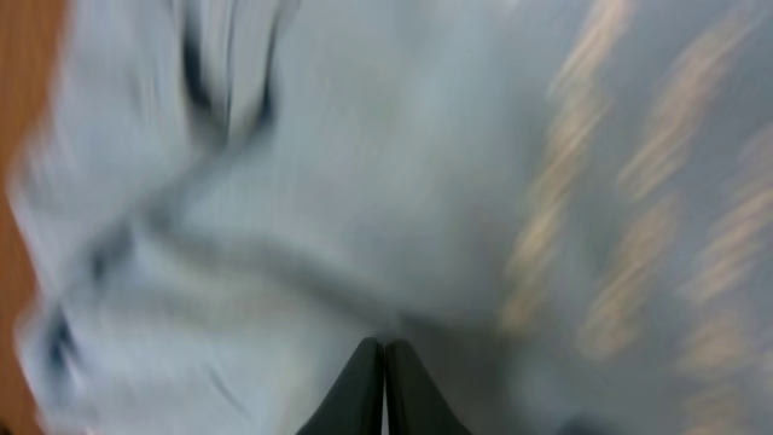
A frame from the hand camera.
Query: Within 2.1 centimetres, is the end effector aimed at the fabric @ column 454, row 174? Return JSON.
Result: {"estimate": false}
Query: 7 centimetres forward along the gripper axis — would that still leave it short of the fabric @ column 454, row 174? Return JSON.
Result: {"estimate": false}
